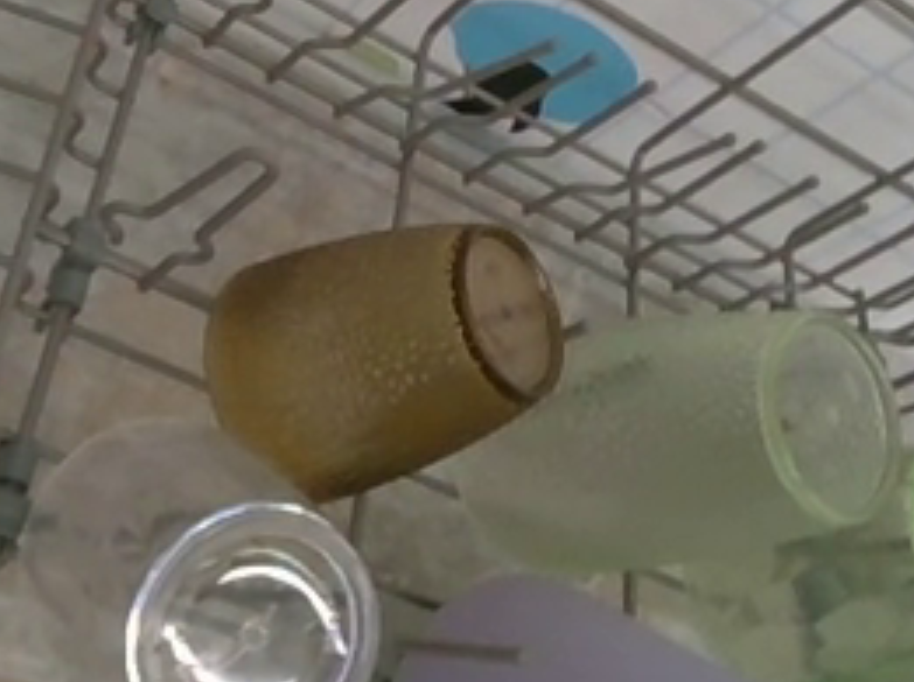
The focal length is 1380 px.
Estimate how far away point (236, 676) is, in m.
0.289
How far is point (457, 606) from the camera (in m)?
0.386
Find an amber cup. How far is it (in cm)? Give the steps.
Pixel: (365, 354)
Edge pixels: (214, 408), (550, 297)
Apparent span = sqrt((550 - 214)^2 + (408 - 297)^2) = 354 px
Physical span ≈ 9.8 cm
Depth = focal length * physical span / apparent span = 1380 * 9.8 / 354 = 38.2 cm
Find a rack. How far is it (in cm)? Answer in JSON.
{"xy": [8, 54], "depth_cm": 47.8}
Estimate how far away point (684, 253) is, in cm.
61.7
